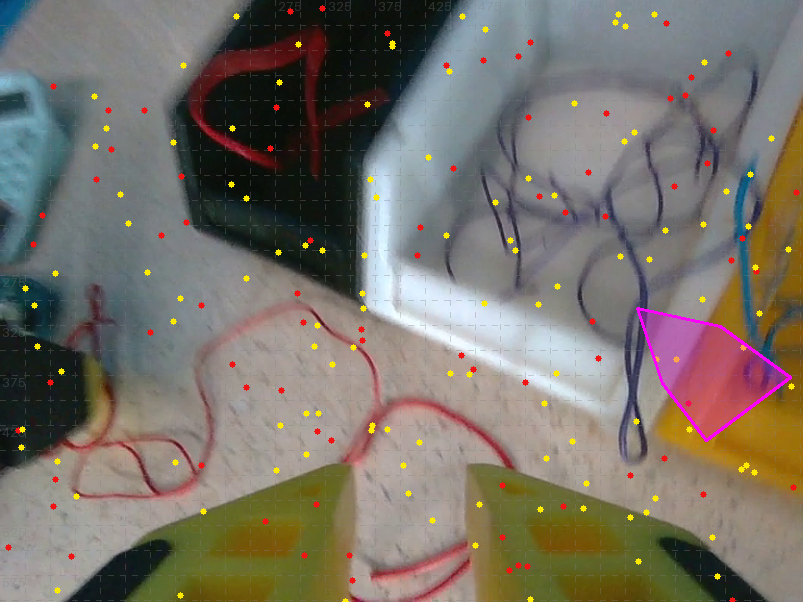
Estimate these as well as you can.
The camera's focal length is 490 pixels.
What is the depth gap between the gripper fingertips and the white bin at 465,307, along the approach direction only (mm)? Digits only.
101
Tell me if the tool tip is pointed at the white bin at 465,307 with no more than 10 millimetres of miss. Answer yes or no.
no
